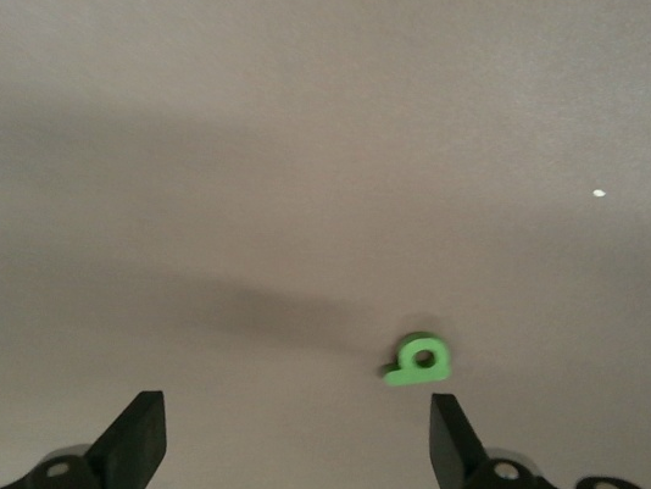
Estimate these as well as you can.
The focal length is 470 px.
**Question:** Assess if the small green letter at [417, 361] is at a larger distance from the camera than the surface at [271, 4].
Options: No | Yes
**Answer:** Yes

